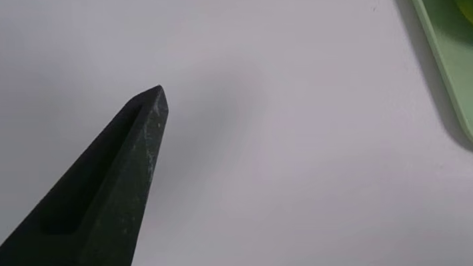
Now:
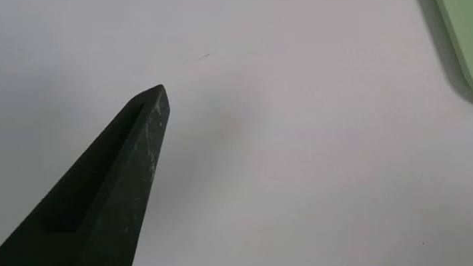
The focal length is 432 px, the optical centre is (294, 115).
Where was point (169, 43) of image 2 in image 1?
hidden
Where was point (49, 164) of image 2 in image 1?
hidden
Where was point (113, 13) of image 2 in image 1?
[102, 76]
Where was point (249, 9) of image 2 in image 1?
[240, 64]
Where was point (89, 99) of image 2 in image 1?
hidden
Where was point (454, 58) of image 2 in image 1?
[451, 104]
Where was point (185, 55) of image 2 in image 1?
[177, 116]
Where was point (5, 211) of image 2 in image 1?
out of view
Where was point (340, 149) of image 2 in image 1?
[337, 204]
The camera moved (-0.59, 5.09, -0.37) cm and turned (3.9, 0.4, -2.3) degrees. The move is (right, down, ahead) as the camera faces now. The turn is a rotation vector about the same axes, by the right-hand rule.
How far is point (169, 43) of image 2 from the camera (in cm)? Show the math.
In image 1: hidden, so can't triangulate
Depth ≈ 25.8 cm
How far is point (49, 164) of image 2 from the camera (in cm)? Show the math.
In image 1: hidden, so can't triangulate
Depth ≈ 24.5 cm
